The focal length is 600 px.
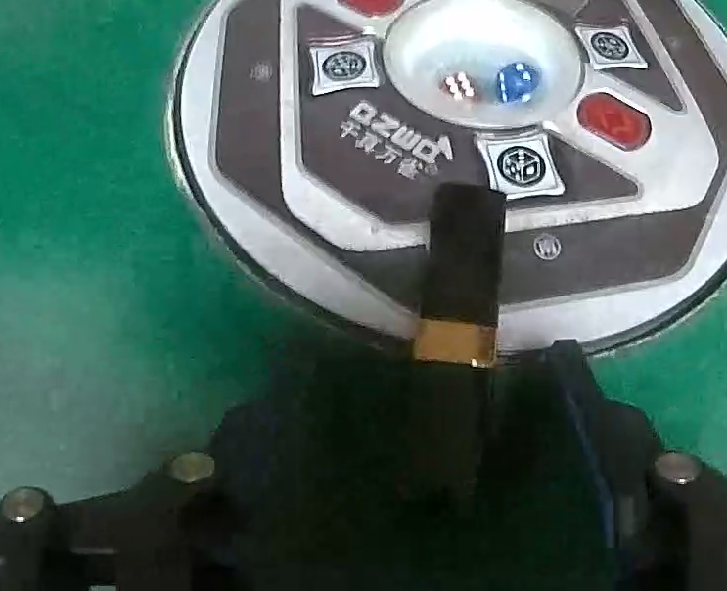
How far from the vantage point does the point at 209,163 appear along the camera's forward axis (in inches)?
5.69

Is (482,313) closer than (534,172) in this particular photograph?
Yes

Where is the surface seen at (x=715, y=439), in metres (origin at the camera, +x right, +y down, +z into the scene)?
(0.073, 0.034, 0.111)

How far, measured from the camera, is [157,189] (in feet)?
0.468

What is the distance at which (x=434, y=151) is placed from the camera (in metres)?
0.144

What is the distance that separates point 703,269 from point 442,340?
70mm

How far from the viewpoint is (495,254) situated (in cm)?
11.9

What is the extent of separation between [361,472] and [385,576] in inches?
0.83

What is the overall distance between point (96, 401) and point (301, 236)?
0.059m

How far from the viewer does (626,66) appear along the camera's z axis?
156 millimetres

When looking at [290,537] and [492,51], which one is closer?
[290,537]

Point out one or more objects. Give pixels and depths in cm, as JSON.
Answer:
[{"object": "black tube", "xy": [457, 313], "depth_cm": 11.2}]

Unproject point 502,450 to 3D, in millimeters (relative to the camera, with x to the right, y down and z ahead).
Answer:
(26, 31, 114)

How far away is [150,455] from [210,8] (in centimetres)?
13.5

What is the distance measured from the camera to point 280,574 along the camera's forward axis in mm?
106

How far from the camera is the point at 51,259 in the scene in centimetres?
13.5

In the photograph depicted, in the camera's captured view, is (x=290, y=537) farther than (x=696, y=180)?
No

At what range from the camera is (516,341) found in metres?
0.123
